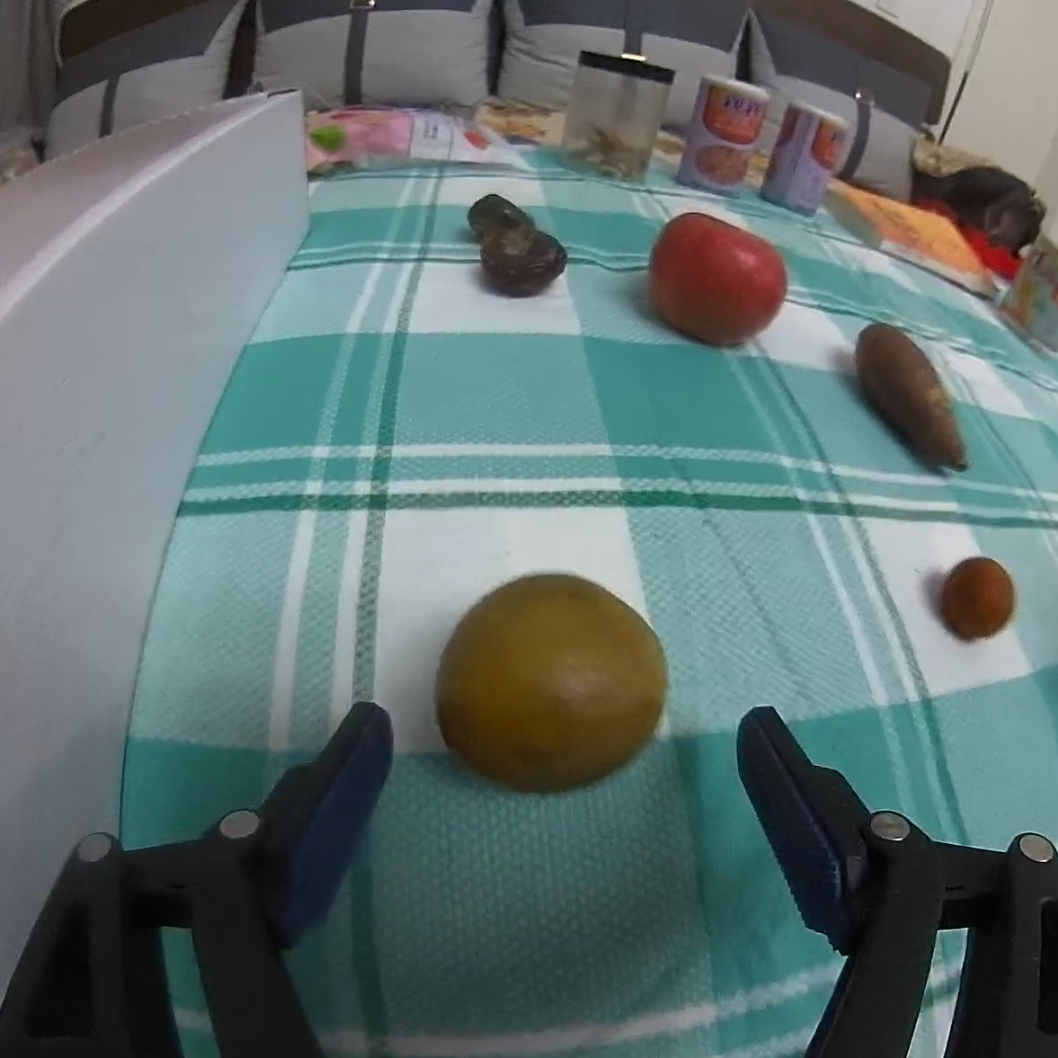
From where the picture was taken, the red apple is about 21.2 centimetres away.
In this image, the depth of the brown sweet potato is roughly 21.5 centimetres.
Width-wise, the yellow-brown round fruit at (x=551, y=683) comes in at 4.7 centimetres.
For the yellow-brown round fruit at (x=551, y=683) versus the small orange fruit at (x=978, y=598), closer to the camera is the yellow-brown round fruit.
